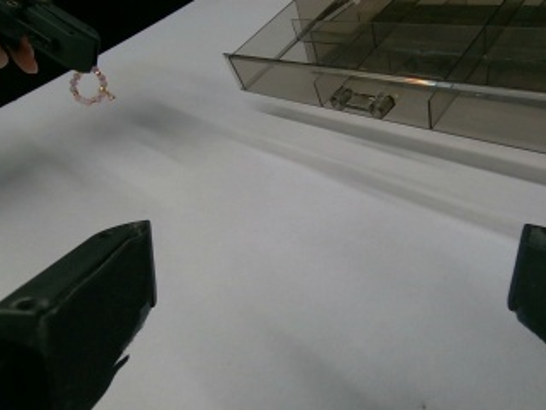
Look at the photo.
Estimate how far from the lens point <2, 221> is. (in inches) 12.4 inches
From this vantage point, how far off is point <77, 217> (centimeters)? 28.5 centimeters
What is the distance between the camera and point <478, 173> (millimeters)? 190 millimeters
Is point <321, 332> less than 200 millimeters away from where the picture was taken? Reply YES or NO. YES
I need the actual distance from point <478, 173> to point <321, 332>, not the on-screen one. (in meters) 0.118 meters
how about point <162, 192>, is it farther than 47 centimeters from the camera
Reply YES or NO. NO
